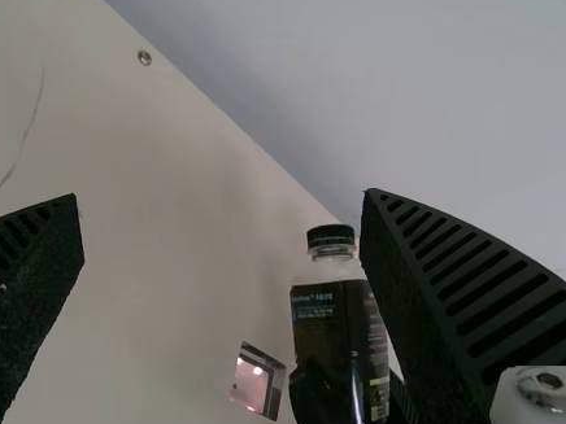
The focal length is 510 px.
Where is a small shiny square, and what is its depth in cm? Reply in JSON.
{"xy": [258, 383], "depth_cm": 45.4}
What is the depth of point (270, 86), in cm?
55.6
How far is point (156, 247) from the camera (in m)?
0.41
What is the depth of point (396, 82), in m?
0.52
